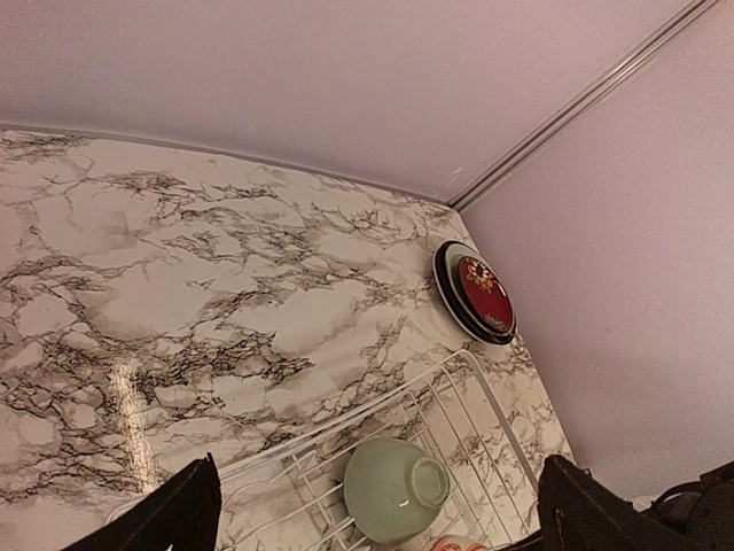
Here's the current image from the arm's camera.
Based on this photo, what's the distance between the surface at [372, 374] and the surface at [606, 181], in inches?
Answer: About 25 inches.
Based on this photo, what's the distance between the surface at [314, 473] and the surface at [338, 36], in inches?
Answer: About 20 inches.
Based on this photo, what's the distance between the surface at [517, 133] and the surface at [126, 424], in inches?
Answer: About 34 inches.
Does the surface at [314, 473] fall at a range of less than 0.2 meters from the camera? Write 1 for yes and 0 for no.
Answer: 0
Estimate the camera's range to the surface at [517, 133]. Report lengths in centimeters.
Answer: About 79 centimeters.
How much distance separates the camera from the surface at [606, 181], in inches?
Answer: About 28 inches.
